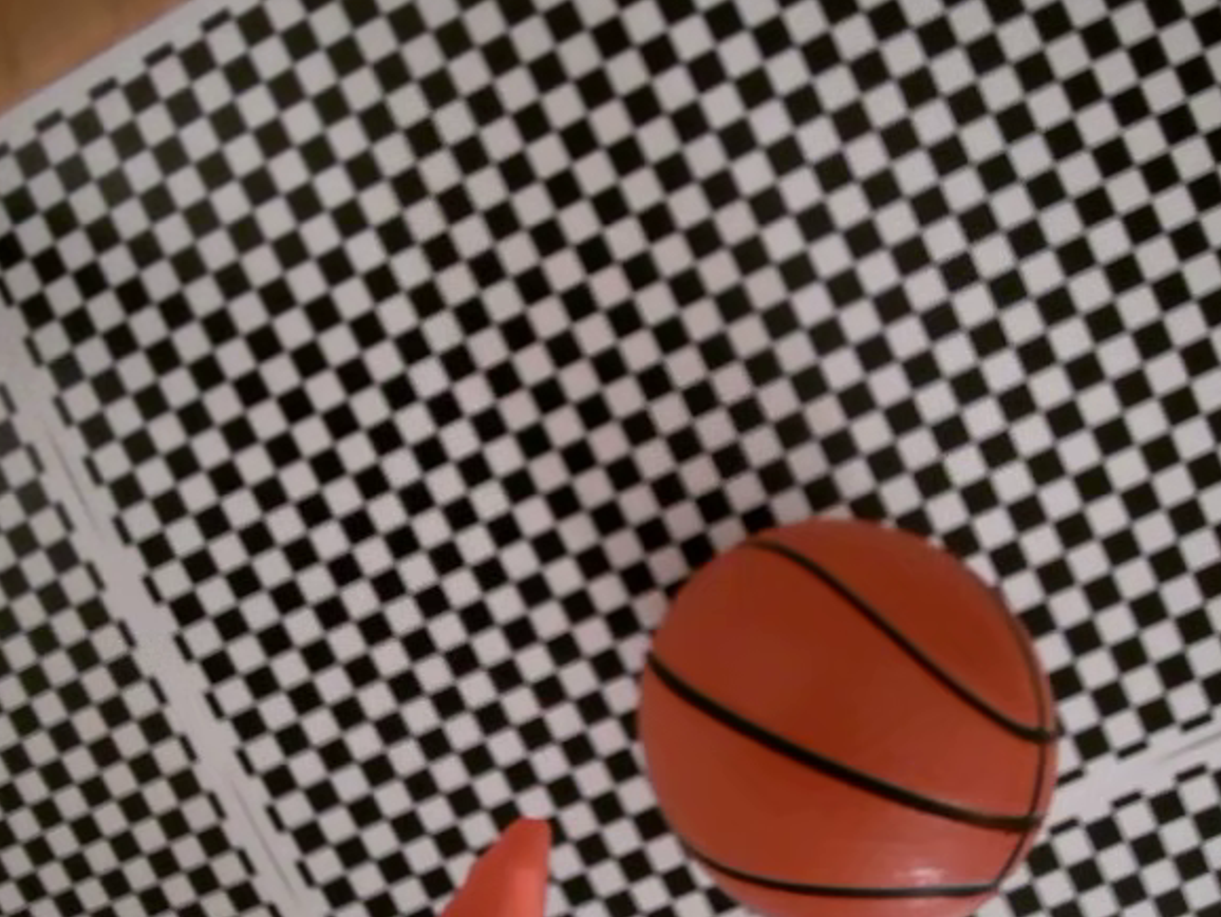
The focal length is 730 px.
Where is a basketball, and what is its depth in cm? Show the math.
Location: (848, 725)
Edge pixels: (747, 903), (949, 558)
Apparent size = √((949 - 747)² + (903 - 558)²) = 400 px
True size ≈ 5.6 cm
Depth = focal length × true size / apparent size = 730 × 5.6 / 400 = 10.2 cm
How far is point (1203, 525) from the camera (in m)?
0.15
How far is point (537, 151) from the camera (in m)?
0.14
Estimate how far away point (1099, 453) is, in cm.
14.9
